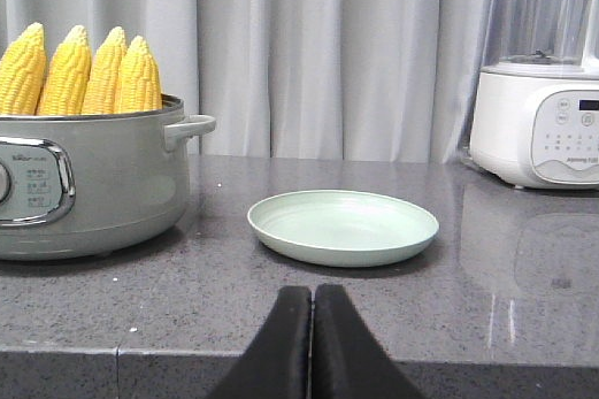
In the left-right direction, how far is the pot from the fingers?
20.5 centimeters to the left, roughly.

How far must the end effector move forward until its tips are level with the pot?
33.6 centimeters in the pointing direction.

